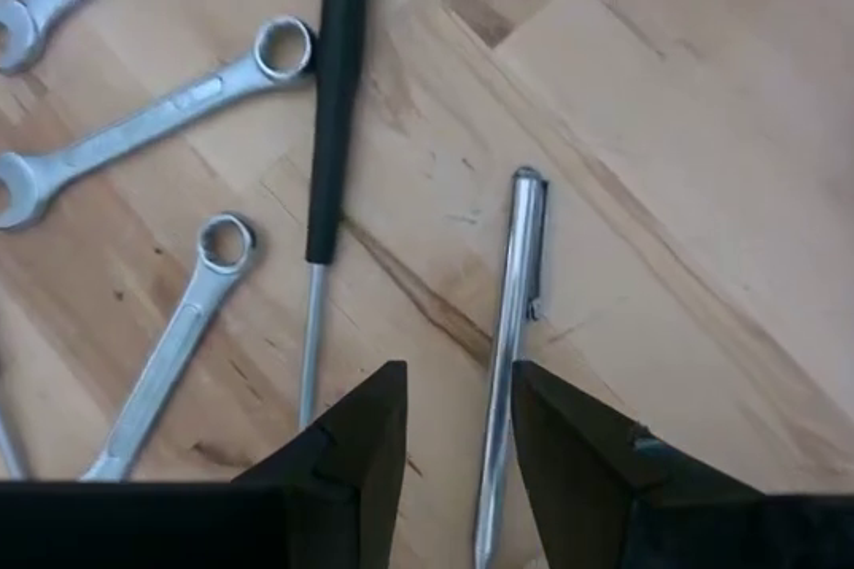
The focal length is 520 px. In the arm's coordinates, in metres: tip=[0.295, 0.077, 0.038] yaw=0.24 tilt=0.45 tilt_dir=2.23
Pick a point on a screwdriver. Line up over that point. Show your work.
Screwdriver: pixel (336, 65)
Where the gripper would land: (475, 358)
Error right in the image: about -0.039 m
Error up in the image: about 0.087 m
Image right, in the arm's axes = (cos(yaw), sin(yaw)) = (cos(0.24), sin(0.24)) = (0.971, 0.238)
Image up, in the arm's axes = (-sin(yaw), cos(yaw)) = (-0.238, 0.971)
Move = error right * image right + error up * image up = -0.039 * (0.971, 0.238) + 0.087 * (-0.238, 0.971) = (-0.059, 0.075) m
Goal = tip + move = (0.295, 0.077) + (-0.059, 0.075) = (0.236, 0.152) m
Distance to move = sqrt((-0.059)^2 + 0.075^2) = 0.095 m
Lined up already (within 0.02 m)? 0.095 >= 0.02, so no
